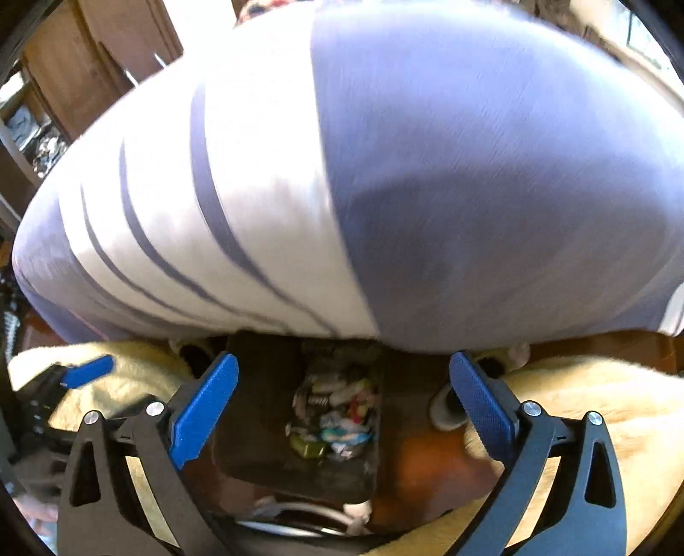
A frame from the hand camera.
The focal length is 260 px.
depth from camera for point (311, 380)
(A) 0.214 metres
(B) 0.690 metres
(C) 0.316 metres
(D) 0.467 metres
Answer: D
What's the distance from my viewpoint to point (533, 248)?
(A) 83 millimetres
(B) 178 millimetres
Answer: A
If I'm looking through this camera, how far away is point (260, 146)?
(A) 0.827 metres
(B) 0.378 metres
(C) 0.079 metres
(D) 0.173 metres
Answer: C
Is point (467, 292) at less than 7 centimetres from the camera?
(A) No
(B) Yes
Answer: A
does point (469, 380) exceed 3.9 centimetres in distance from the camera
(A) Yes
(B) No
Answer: A
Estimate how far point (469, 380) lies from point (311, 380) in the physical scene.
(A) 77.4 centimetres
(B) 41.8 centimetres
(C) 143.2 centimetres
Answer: B
